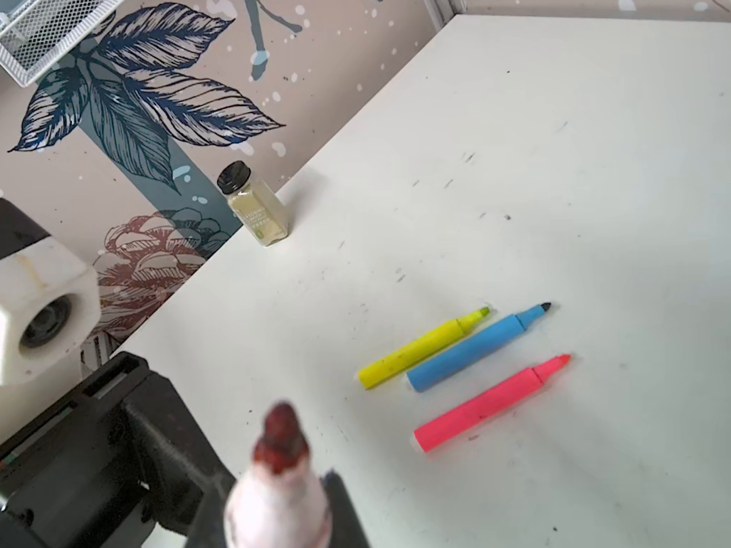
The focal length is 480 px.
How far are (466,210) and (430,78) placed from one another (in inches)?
10.11

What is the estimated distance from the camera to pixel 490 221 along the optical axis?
477 millimetres

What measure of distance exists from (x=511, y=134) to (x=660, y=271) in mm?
206

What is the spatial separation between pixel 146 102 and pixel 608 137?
0.535m

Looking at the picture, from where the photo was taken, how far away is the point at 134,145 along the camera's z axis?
1.996 feet

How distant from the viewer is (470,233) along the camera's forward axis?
480mm

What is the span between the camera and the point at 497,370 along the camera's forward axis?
0.394 m

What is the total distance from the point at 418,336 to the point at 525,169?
0.189 metres

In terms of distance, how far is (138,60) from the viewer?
0.567m

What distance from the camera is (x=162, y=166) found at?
2.104 feet

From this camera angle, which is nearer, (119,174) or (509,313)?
(509,313)

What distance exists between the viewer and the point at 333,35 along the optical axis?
2.314 feet

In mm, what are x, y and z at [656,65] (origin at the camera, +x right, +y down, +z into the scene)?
(268, -187, 496)

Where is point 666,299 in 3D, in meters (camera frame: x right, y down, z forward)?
(0.197, 0.013, 0.372)

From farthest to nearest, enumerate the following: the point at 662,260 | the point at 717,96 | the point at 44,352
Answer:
the point at 717,96, the point at 662,260, the point at 44,352

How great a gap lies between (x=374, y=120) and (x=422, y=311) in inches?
12.56

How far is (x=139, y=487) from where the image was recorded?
0.201 meters

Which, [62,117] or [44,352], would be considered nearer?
[44,352]

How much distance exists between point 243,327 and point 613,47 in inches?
19.09

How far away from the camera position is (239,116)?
67.6 cm

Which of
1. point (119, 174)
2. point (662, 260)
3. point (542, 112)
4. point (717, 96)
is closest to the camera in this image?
point (662, 260)

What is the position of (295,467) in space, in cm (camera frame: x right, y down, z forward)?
(-0.9, 2.3, 6.3)
